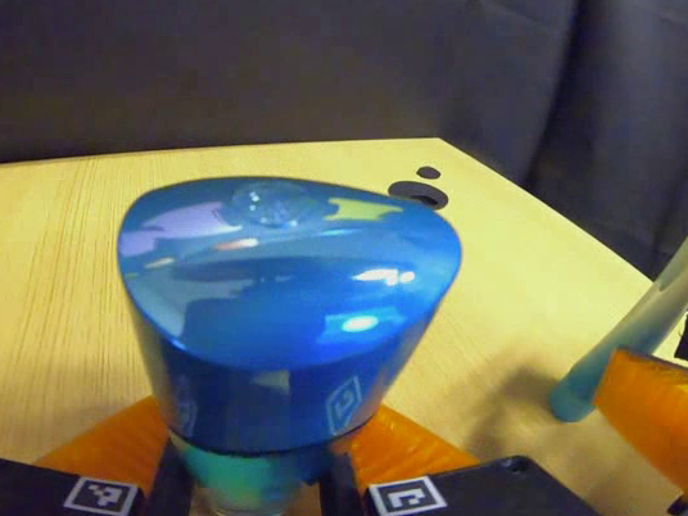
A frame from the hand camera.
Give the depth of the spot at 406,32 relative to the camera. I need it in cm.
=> 34.9 centimeters
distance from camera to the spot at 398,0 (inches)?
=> 12.5 inches
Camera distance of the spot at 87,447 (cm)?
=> 8.5 centimeters
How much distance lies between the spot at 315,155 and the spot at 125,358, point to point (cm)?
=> 28.6 centimeters
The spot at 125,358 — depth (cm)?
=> 17.1 centimeters
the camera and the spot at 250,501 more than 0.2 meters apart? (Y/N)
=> N
